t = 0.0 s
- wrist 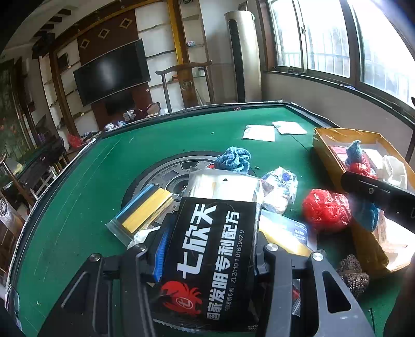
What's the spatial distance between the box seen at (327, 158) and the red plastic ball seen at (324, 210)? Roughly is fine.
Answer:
Somewhere around 135 millimeters.
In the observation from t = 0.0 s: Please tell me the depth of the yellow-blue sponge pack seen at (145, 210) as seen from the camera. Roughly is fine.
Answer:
The depth is 202 millimeters.
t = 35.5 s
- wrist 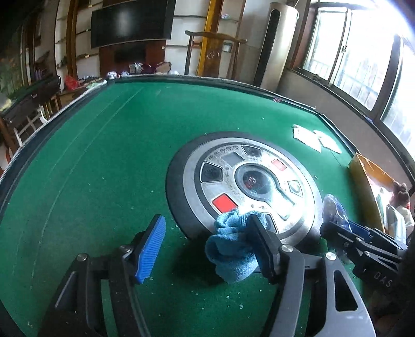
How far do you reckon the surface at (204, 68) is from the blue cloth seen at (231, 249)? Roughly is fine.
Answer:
I get 1232 millimeters.
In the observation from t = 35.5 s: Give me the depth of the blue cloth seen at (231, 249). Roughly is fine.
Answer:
Approximately 104 millimeters.
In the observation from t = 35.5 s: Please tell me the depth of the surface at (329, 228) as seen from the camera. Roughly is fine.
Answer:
113 millimeters or so.
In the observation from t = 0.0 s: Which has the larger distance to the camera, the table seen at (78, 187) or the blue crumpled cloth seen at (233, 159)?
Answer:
Probably the table.
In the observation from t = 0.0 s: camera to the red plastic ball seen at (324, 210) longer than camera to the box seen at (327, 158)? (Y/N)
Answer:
N
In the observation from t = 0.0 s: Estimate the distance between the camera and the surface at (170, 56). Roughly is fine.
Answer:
Approximately 1758 millimeters.
